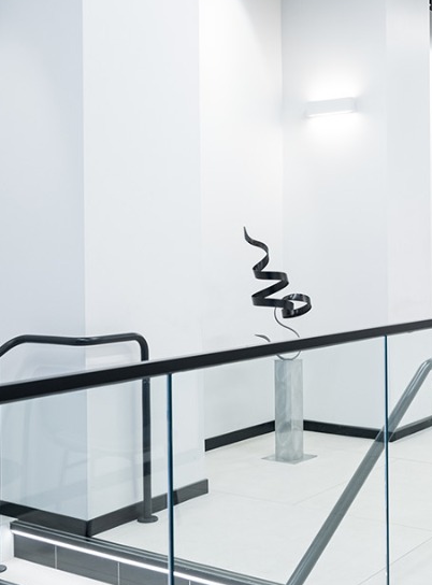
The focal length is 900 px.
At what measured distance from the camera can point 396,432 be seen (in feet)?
9.67

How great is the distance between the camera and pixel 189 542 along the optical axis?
209 centimetres

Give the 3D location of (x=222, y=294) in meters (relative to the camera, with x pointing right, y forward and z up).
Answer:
(0.05, 6.11, 0.00)

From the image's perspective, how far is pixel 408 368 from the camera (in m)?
3.11

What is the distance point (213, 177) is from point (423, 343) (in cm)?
311

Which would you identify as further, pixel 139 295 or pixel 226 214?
pixel 226 214

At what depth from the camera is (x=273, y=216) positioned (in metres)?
6.75

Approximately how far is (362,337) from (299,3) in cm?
453

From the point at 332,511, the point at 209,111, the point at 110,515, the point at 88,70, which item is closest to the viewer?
the point at 110,515

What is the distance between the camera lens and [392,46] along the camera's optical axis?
6.36m

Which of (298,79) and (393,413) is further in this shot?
(298,79)

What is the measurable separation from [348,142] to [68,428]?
4.98 m

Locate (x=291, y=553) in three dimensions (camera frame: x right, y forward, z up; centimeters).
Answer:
(21, 248, -70)

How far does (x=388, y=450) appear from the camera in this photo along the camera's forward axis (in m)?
2.90

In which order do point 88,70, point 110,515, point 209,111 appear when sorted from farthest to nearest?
point 209,111 > point 88,70 > point 110,515

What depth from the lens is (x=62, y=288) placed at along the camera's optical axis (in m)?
4.33

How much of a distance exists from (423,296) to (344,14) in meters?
2.22

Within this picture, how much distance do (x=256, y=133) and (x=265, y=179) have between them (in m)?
0.35

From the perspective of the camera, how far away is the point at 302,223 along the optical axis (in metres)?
6.76

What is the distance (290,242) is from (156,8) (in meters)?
2.65

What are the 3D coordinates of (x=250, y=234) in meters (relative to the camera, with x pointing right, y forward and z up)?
(0.25, 6.44, 0.42)

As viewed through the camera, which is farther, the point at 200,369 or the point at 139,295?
the point at 139,295

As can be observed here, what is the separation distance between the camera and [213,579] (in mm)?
2188
